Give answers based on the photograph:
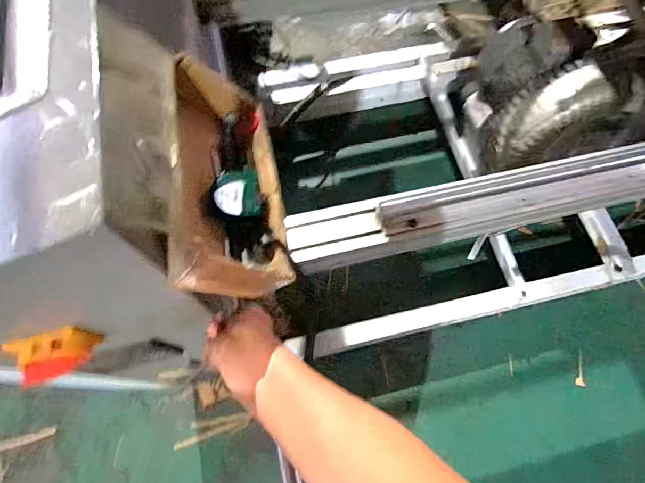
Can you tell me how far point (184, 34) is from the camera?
76.2 cm

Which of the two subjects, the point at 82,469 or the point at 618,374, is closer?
the point at 82,469

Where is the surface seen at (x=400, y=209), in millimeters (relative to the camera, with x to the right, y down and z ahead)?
(128, -53, 672)

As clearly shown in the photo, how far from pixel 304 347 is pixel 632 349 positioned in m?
1.058

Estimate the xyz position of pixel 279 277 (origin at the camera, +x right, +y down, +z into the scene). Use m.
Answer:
(-0.041, 0.034, 0.392)

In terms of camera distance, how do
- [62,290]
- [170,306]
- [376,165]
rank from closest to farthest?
[62,290], [170,306], [376,165]

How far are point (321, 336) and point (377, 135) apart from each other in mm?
870

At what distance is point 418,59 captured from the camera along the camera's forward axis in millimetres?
1516

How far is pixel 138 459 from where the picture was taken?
1.171m

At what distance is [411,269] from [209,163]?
90.4cm

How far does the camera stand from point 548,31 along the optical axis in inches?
40.35

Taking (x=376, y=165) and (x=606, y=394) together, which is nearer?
(x=606, y=394)

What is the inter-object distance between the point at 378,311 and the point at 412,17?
136.0cm

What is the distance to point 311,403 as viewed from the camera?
1.164 feet

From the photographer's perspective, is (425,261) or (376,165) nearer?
(425,261)

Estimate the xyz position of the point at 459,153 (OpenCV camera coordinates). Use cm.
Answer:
(44.6, -28.6, 132.7)

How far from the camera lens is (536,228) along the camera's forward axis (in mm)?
1391

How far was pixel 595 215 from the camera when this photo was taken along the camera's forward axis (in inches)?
48.12

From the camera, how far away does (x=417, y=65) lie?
1.517 m

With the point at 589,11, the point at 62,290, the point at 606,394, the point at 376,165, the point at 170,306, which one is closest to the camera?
the point at 62,290

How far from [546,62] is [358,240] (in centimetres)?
76.7

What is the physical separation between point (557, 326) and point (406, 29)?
1381mm

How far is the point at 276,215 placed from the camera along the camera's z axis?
43.4 centimetres
